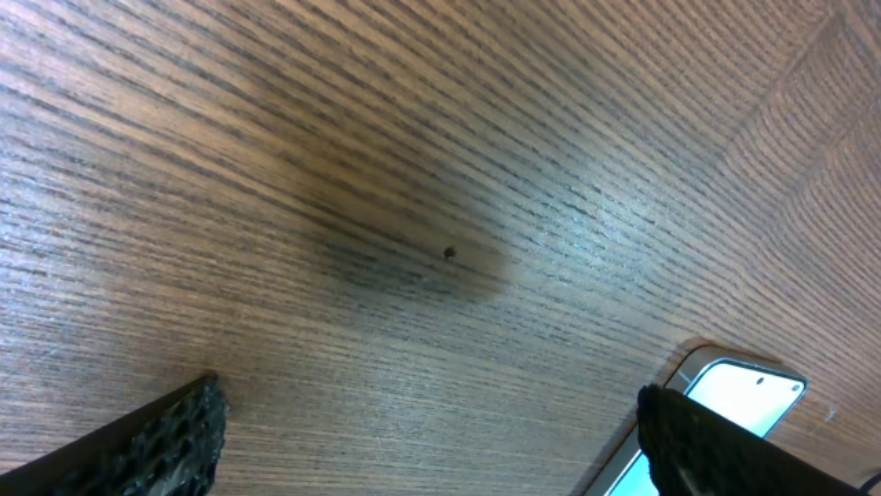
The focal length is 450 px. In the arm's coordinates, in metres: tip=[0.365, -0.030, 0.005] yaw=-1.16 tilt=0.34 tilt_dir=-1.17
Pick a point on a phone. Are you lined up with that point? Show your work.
Phone: pixel (745, 386)
Going straight down, the gripper lands at: (412, 352)
Error right in the picture ≈ 0.124 m
Error up in the picture ≈ -0.044 m
Picture right, in the arm's axes = (cos(yaw), sin(yaw)) = (cos(-1.16), sin(-1.16)) = (0.399, -0.917)
Picture up, in the arm's axes = (-sin(yaw), cos(yaw)) = (0.917, 0.399)
Move = error right × picture right + error up × picture up = 0.124 × (0.399, -0.917) + (-0.044) × (0.917, 0.399) = (0.009, -0.131) m
Goal = tip + move = (0.365, -0.030) + (0.009, -0.131) = (0.374, -0.161) m
Length of the move = √(0.009² + (-0.131)²) = 0.131 m
Lined up (within 0.02 m)? 0.131 ≥ 0.02, so no
